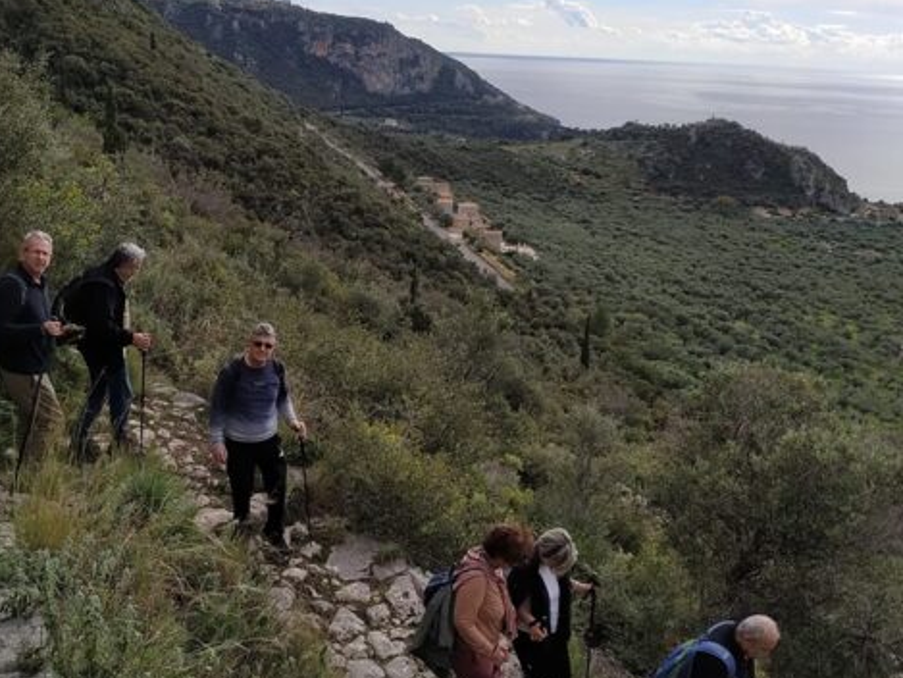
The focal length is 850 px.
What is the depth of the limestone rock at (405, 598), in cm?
650.0
